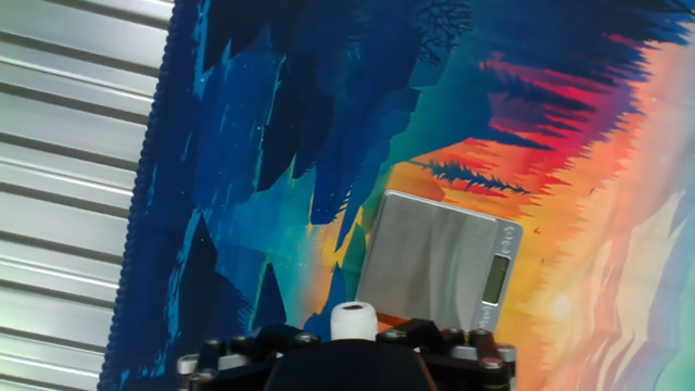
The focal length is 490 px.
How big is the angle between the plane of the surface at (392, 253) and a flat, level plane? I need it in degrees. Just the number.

3

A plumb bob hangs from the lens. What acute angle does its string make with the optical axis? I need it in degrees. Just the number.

5

